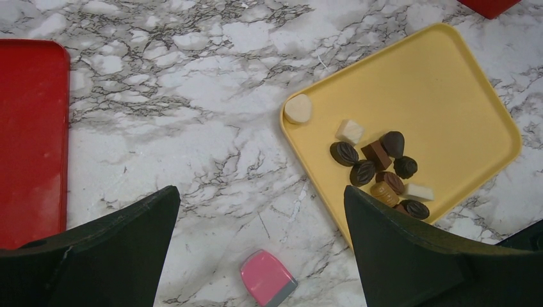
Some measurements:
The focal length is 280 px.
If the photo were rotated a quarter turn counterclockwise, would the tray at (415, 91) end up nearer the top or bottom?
top
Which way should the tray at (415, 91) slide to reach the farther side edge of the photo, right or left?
left
